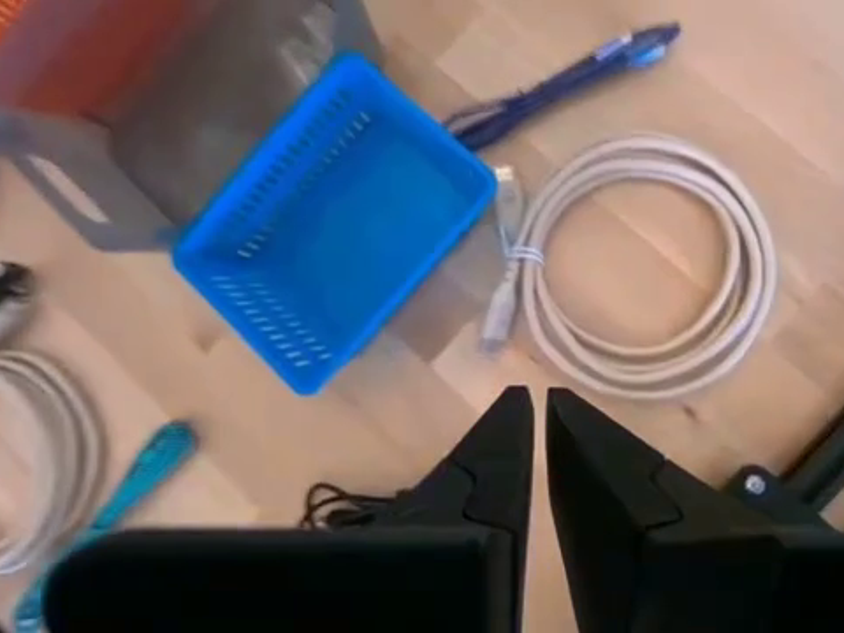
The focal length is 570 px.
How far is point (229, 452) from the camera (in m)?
0.363
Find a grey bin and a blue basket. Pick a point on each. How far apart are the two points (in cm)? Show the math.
Grey bin: pixel (148, 129), depth ≈ 37.7 cm
Blue basket: pixel (359, 192), depth ≈ 35.5 cm
Gap across the image ≈ 15.3 cm
Depth gap = 37.7 - 35.5 = 2.2 cm
Total distance = √(gap across the image² + depth gap²) = √(15.3² + 2.2²) = 15.5 cm
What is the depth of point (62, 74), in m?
0.338
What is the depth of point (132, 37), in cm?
35.6
